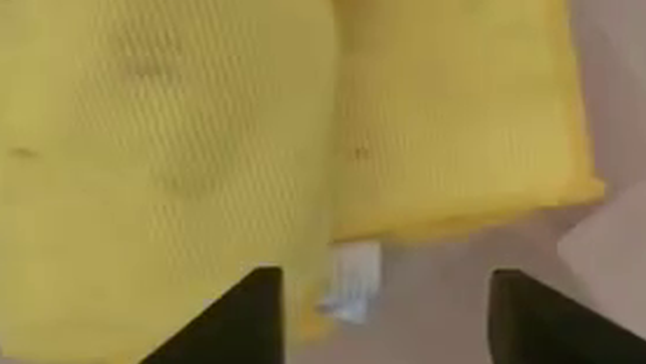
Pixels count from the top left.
i need the depth for pixel 185,141
Pixel 185,141 is at a depth of 18.0 cm.

What distance separates pixel 376,180 from pixel 444,285?
Measured point to point, pixel 376,180 and pixel 444,285 are 4.1 cm apart.

Work out how far pixel 376,180 is from the camera's viewpoint.
Judging by eye, pixel 376,180 is 21.4 cm from the camera.

Say whether pixel 206,243 is located less than 10 cm from the camera that shot this. Answer yes or no.
no

